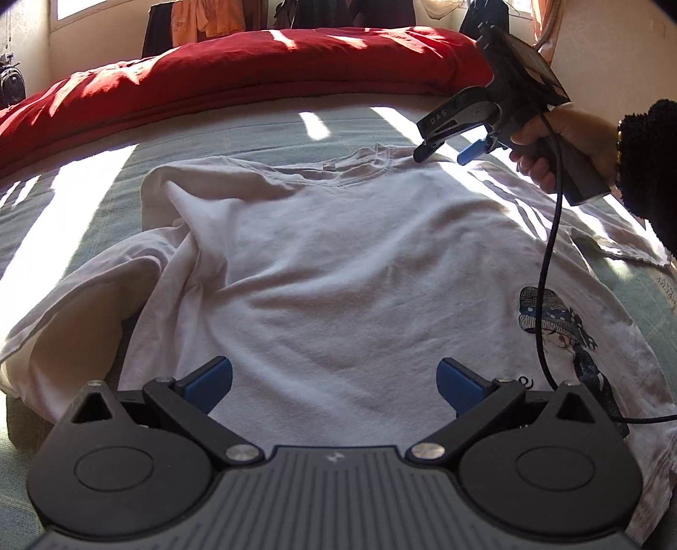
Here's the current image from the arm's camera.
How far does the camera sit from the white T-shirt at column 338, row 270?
I'd say 23.0 cm.
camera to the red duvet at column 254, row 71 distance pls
Somewhere near 52.7 cm.
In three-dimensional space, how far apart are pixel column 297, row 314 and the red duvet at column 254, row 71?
That's roughly 58.1 cm.
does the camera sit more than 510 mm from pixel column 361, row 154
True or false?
false
